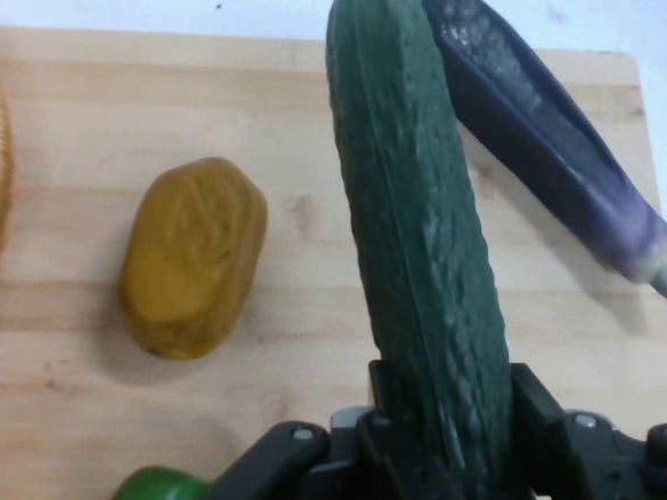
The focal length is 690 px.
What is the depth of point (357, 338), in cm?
32.6
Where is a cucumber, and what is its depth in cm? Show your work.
Pixel: (421, 247)
Edge pixels: (359, 264), (483, 240)
Size in pixels = √((483 - 359)² + (264 - 240)²) = 126 px
Actual size ≈ 2.9 cm
Depth = focal length · actual size / size in pixels = 690 · 2.9 / 126 = 15.9 cm
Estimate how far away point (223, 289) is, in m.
0.280
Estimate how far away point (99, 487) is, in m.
0.298
